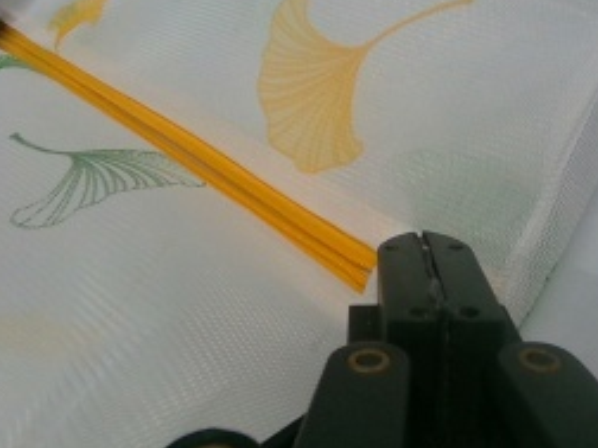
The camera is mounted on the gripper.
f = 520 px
Q1. Distance of the cloth at (231,259) from camera < 10 cm?
A1. no

Q2. From this vantage point, how far off is pixel (183,385)? (in cm) Digits only.
A2. 12.5

Q3. I want to know how far pixel (392,1) is from the camera. (in cm) Digits only.
A3. 15.2

Q4. Measure the straight-line distance from pixel (392,1) to pixel (183,385). (in cm) Digits only.
A4. 12.0

Q5. Pixel (568,34) from the cloth at (231,259), distance? (in cm) Digits only.
A5. 9.8

